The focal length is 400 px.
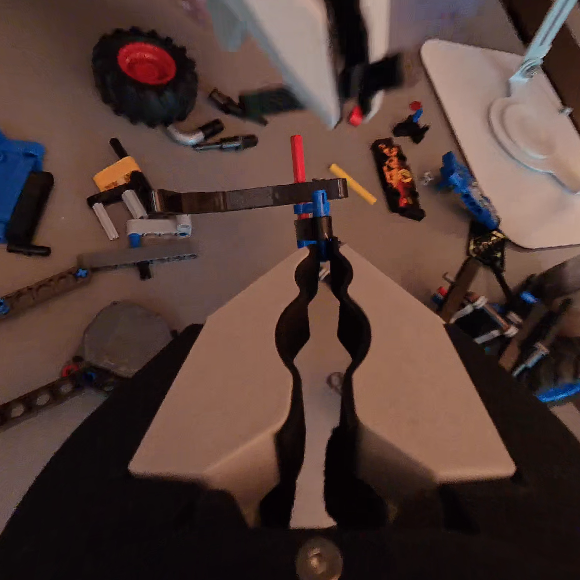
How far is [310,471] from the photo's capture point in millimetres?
196

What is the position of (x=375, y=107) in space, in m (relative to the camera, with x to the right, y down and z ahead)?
(0.028, -0.057, 0.121)

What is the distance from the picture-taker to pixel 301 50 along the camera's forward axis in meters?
0.11

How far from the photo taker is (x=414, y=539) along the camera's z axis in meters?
0.05

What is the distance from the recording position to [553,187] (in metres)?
0.34

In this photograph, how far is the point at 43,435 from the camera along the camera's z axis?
17.5 cm

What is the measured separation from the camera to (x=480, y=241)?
287 mm

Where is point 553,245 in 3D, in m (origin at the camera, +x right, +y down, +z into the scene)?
(0.220, -0.037, 0.309)

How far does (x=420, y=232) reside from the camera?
278 millimetres

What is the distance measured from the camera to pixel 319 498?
0.632 ft

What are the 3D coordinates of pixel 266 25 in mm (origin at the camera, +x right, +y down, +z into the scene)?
(-5, -72, 109)

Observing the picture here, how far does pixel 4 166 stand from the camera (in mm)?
209
